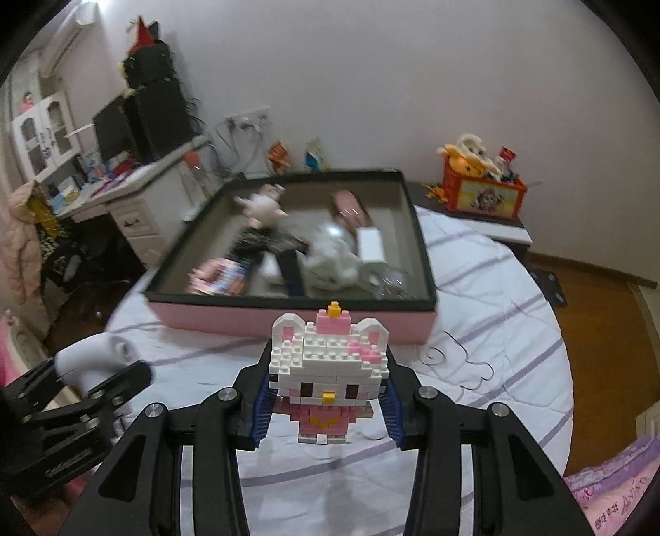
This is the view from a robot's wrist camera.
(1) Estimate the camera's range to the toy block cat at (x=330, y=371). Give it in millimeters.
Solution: Roughly 79 millimeters from the viewpoint.
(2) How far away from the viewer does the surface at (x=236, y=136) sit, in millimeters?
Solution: Depth: 1048 millimeters.
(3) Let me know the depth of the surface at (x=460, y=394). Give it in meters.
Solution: Estimated at 0.170 meters.
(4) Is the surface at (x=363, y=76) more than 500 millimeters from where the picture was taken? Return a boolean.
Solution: true
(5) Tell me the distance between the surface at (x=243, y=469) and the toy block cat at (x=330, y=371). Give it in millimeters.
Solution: My estimate is 149 millimeters.
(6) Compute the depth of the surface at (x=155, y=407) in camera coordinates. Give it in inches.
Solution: Looks like 2.4 inches.
